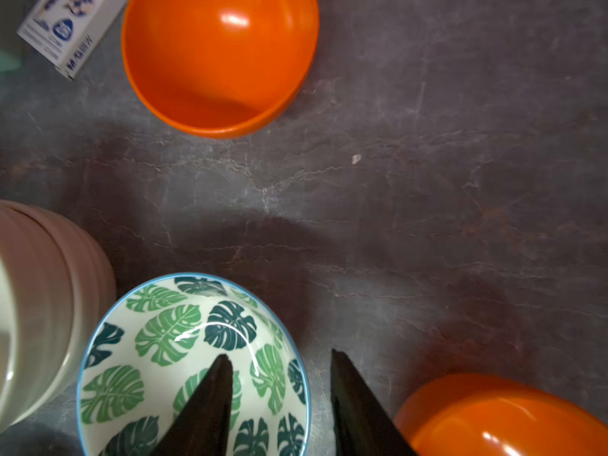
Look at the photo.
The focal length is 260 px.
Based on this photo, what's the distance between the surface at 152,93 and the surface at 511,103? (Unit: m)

My estimate is 0.237 metres.

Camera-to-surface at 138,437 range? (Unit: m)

Roughly 0.140 metres.

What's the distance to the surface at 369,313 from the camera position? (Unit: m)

0.182 metres or so.

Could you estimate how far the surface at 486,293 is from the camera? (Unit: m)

It's roughly 0.184 metres from the lens.

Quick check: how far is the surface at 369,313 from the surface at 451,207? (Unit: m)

roughly 0.088 metres

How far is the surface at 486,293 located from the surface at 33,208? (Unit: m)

Around 0.276 metres, point to point.

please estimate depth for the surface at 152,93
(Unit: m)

0.141 metres.

